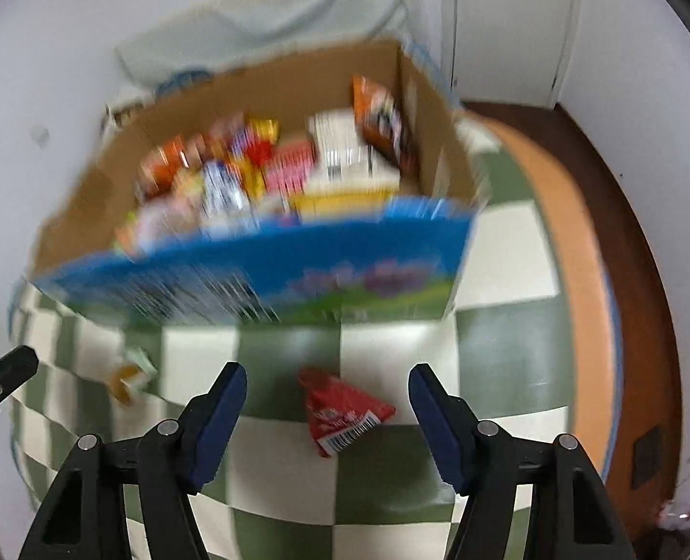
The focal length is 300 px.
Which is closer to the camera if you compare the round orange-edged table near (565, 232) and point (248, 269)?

point (248, 269)

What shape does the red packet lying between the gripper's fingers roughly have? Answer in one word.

Triangular

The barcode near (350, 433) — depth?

6.7 inches

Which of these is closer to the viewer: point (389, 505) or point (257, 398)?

point (389, 505)

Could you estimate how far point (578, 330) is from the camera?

6.3 inches

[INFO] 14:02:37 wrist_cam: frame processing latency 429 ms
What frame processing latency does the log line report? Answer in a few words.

429 ms

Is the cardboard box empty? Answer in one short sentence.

No, it has colourful wrapped packets in it.

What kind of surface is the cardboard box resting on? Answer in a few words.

A green and white checkered tabletop

